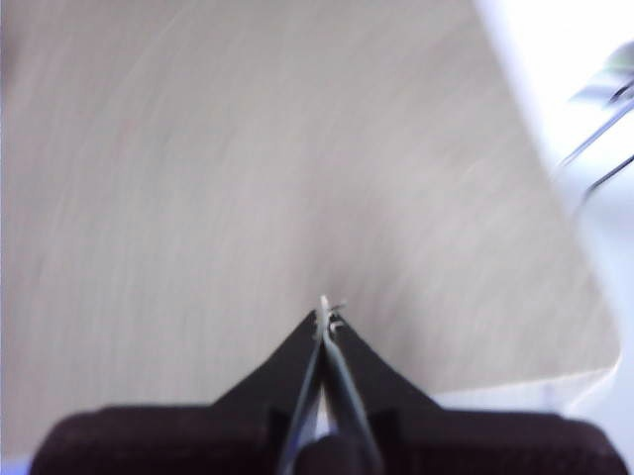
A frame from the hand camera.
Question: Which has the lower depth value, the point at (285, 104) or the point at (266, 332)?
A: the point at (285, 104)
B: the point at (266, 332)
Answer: B

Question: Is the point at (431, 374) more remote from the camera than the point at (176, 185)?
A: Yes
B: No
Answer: B

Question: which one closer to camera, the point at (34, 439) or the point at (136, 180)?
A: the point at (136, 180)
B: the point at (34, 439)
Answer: B

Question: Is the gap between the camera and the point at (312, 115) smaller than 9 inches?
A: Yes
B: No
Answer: B

